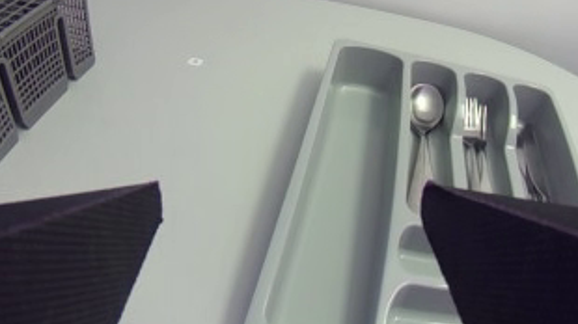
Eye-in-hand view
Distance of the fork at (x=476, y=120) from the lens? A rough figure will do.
approximately 0.46 m
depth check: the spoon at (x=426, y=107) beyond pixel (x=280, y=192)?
yes
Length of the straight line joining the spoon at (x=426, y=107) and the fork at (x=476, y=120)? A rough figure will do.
approximately 0.07 m
